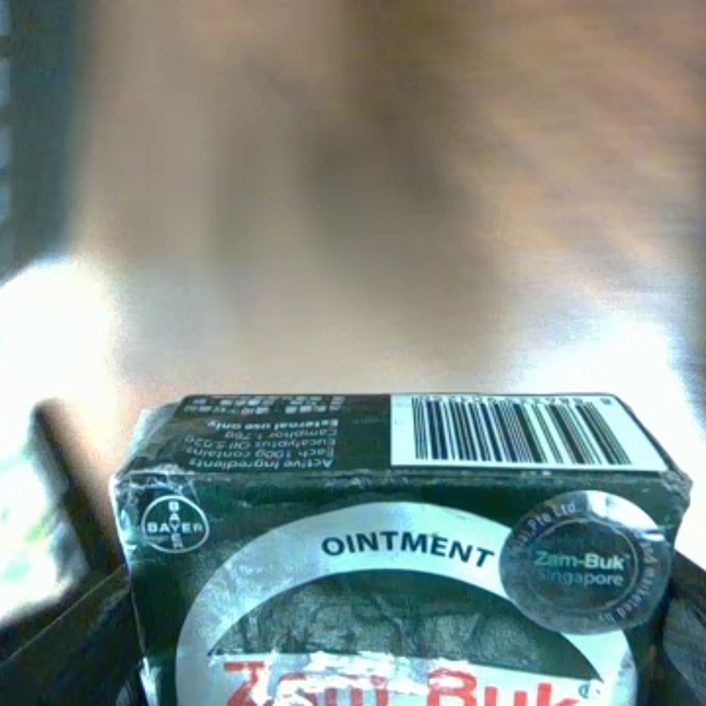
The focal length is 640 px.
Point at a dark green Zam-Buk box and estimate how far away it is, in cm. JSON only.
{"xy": [403, 548], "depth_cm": 6.7}
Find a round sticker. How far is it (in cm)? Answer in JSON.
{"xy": [585, 557], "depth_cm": 6.7}
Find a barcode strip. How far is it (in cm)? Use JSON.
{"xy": [546, 430], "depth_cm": 7.3}
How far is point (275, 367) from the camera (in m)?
0.242
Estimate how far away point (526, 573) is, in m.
0.068
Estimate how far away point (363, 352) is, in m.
0.198
